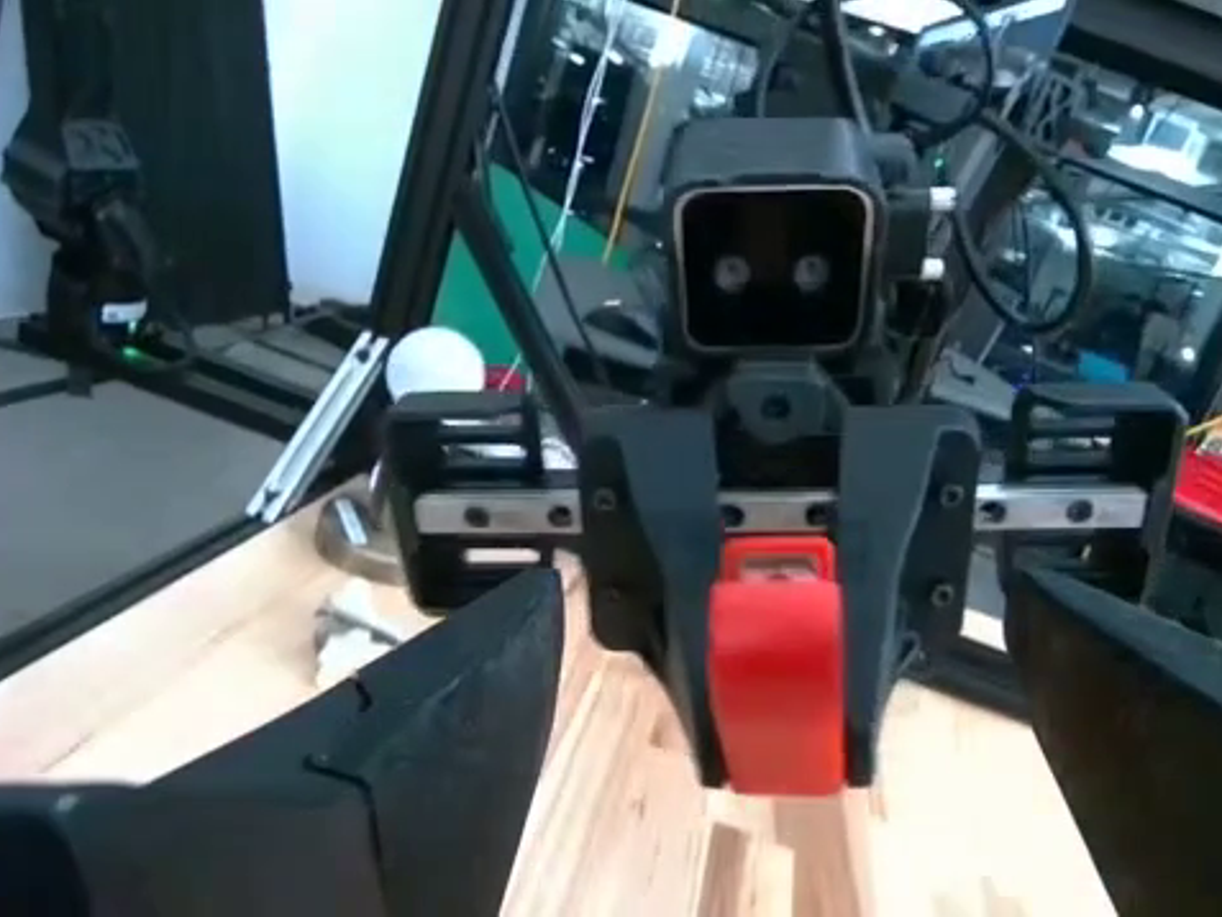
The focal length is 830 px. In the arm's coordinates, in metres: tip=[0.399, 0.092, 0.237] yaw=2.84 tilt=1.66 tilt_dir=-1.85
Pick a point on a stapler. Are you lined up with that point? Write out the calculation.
Stapler: pixel (777, 667)
Where the gripper would land if it went straight down: (783, 641)
Gap right in the image ≈ 0.001 m
Gap up in the image ≈ 0.000 m
Image right, in the arm's axes = (cos(yaw), sin(yaw)) = (cos(2.84), sin(2.84)) = (-0.955, 0.297)
Image up, in the arm's axes = (-sin(yaw), cos(yaw)) = (-0.297, -0.955)
Move = gap right · image right + gap up · image up = 0.001 · (-0.955, 0.297) + 0.000 · (-0.297, -0.955) = (-0.001, 0.000) m
Target = tip + move = (0.399, 0.092) + (-0.001, 0.000) = (0.398, 0.092) m
Distance to move = √((-0.001)² + 0.000²) = 0.001 m
Lined up (within 0.02 m)? 0.001 < 0.02, so yes
